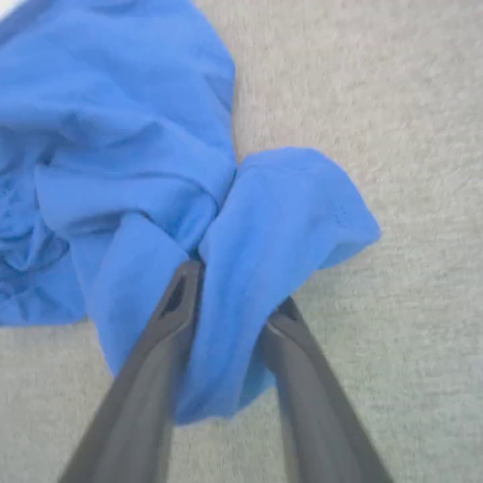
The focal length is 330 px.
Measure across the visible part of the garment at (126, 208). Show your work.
Real size ≈ 18.0 cm
Edge pixels: (41, 324), (233, 64)
Apparent size = √((233 - 41)² + (324 - 64)²) = 323 px
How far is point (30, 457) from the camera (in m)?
0.17
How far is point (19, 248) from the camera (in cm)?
17.6
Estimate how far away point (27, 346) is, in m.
0.18
